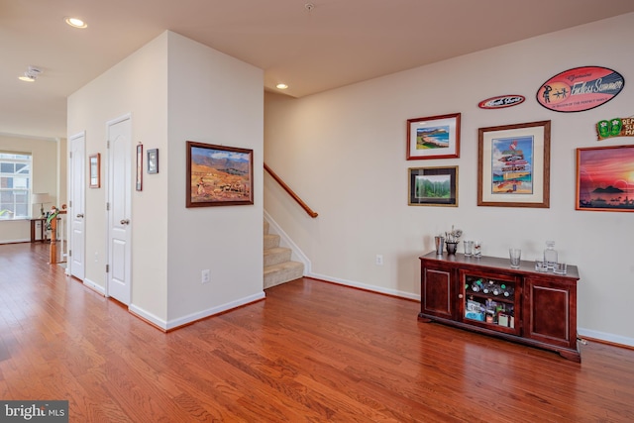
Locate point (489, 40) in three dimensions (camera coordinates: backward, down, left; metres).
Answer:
(-3.10, -1.64, -1.66)

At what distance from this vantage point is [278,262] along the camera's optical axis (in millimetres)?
4859

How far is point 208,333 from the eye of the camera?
2945mm

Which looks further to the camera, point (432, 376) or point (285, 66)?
point (285, 66)

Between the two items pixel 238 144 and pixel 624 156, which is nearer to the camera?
pixel 624 156

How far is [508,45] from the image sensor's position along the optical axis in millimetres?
3166

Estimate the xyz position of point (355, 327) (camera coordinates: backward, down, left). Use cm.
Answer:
(-309, 111, -37)

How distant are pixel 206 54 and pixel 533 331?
3891 millimetres

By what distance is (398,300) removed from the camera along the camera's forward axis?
3.87m

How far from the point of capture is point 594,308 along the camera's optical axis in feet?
9.31

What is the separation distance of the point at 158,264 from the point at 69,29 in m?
2.26

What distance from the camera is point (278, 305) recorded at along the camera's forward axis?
12.1 ft

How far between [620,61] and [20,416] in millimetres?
4956

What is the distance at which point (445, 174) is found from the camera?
3602mm

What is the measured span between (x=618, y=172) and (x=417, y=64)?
2.17 meters

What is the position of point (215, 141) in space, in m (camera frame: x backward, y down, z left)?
(-3.34, -0.73, 1.05)

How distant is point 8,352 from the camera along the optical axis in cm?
254

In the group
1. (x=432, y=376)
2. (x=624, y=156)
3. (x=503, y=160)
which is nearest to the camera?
(x=432, y=376)

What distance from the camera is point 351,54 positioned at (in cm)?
344

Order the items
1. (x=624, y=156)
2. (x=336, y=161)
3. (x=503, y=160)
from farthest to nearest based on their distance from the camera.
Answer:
(x=336, y=161), (x=503, y=160), (x=624, y=156)

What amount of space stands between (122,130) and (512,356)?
438cm

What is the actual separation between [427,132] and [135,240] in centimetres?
341

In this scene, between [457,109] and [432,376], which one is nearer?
[432,376]
